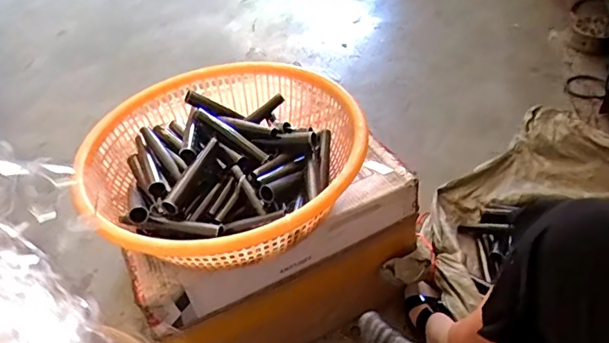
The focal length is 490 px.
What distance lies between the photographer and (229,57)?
5.448ft

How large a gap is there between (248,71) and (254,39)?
0.91 meters

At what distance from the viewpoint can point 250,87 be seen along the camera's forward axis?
0.84m

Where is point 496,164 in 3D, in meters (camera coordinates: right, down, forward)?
(0.443, -0.015, 1.119)

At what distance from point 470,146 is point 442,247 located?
0.42 metres

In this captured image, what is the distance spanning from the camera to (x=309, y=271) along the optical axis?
32.06 inches

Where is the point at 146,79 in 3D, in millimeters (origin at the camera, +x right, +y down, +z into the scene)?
(-566, -328, 1735)

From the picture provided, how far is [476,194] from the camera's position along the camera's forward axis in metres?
1.07

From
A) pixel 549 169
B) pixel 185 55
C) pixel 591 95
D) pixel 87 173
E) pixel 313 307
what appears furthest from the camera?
pixel 185 55

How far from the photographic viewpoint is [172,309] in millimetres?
664

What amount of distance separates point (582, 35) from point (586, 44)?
0.163ft

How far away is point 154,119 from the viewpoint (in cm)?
80.8

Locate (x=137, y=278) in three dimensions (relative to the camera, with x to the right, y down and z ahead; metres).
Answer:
(-0.232, 0.148, 0.677)

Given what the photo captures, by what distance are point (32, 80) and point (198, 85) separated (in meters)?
1.17

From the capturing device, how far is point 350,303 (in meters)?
0.85

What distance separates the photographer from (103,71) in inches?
68.45

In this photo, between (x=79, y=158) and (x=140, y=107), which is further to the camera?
(x=140, y=107)

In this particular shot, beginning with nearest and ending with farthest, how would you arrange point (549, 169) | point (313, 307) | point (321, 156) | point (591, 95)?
1. point (321, 156)
2. point (313, 307)
3. point (549, 169)
4. point (591, 95)

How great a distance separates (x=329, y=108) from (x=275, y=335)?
16.20 inches

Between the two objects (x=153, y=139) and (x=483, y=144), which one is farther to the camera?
(x=483, y=144)

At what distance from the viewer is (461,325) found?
2.368ft

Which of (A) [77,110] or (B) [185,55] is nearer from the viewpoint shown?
(A) [77,110]

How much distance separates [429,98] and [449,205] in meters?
0.34
